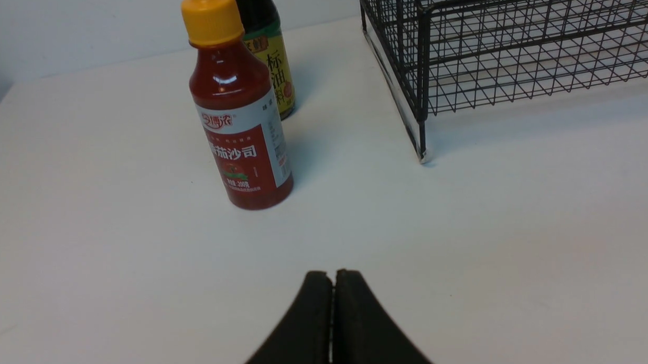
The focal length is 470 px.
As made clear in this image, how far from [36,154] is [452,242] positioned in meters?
0.405

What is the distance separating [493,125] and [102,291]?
0.337 metres

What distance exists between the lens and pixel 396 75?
42.8 centimetres

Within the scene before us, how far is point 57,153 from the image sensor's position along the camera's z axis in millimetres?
468

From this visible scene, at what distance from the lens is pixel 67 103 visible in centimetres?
54.1

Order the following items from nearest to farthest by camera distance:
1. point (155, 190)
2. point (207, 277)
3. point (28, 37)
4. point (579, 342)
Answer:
point (579, 342) → point (207, 277) → point (155, 190) → point (28, 37)

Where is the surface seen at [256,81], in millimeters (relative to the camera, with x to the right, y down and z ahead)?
(-43, -64, 300)

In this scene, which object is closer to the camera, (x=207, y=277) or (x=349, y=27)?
(x=207, y=277)

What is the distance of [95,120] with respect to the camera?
1.661 feet

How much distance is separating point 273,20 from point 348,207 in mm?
169

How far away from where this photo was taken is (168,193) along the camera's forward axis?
40.1 centimetres

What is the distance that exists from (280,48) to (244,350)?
257mm

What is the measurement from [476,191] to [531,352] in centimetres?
13.0

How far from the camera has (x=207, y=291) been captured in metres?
0.318

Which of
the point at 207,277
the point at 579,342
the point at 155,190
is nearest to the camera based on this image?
the point at 579,342

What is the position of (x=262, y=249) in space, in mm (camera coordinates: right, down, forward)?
(-44, 48, 340)

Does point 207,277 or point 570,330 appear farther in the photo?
point 207,277

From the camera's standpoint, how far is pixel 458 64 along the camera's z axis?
0.450 m

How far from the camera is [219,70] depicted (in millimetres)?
291

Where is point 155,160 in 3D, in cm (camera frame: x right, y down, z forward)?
(-15.6, -2.0, 43.9)

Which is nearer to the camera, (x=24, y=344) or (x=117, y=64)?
(x=24, y=344)

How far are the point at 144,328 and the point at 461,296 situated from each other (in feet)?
0.656

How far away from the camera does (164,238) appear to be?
36.1 centimetres
